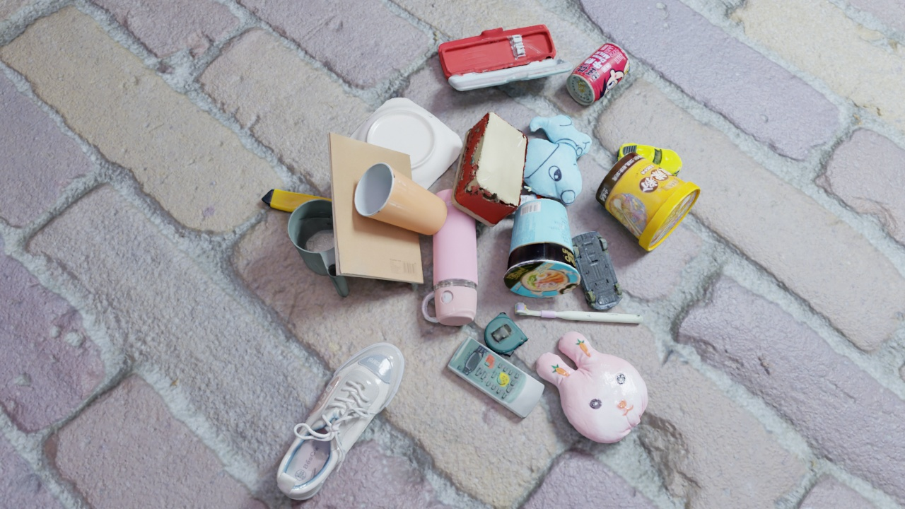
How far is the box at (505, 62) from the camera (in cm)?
109.7
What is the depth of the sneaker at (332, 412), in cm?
86.6
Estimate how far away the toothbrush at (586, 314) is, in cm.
95.9
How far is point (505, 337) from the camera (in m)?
0.93
